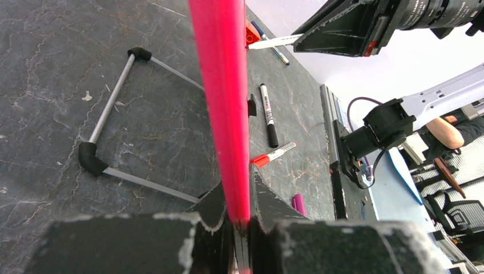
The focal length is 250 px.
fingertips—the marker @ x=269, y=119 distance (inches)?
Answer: Around 9.8 in, I'd say.
